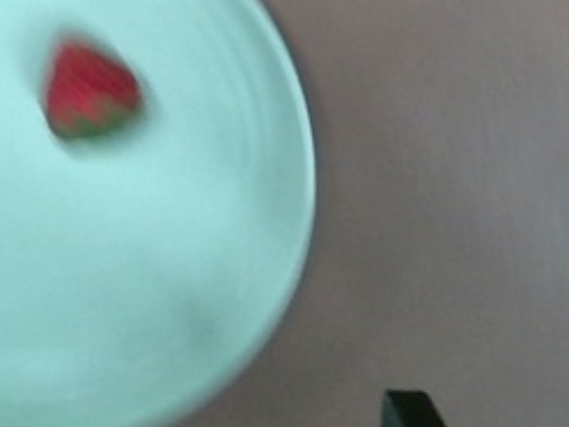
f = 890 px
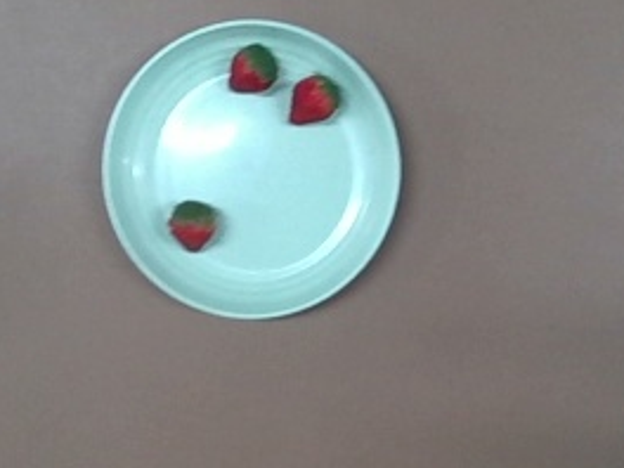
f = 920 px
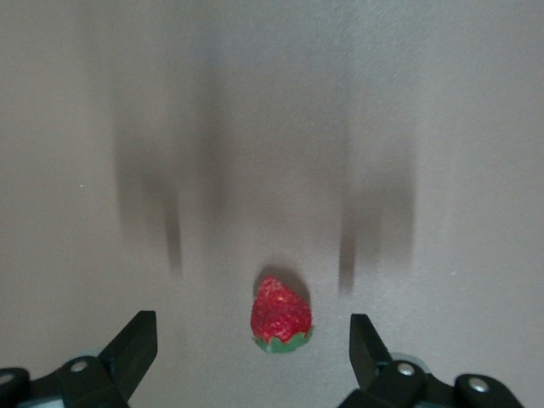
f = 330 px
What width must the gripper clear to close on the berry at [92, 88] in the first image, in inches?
1.2 in
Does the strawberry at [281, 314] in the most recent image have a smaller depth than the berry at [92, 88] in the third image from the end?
yes
